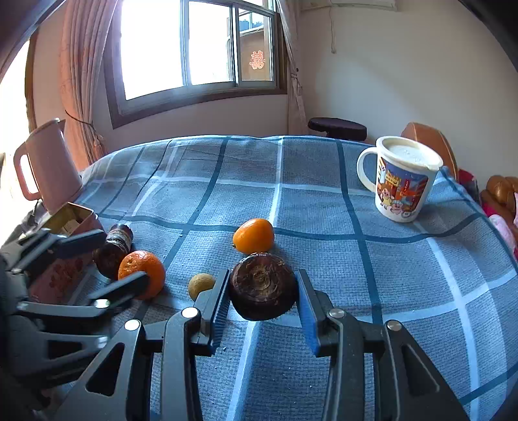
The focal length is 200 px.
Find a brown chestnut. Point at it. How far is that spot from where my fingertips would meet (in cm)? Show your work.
Where the fingertips would meet: pixel (262, 277), depth ≈ 12.9 cm
Brown chestnut: pixel (263, 287), depth ≈ 10.3 cm
Forward = object depth − fingertip depth = 10.3 − 12.9 = -2.6 cm
Right of the fingertips ≈ 0.0 cm
Down from the fingertips ≈ -0.2 cm
Total distance = √(forward² + right² + down²) = √((-2.6)² + 0.0² + (-0.2)²) = 2.6 cm
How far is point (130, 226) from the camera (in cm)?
23.7
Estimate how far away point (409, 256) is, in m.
0.178
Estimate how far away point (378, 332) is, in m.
0.063
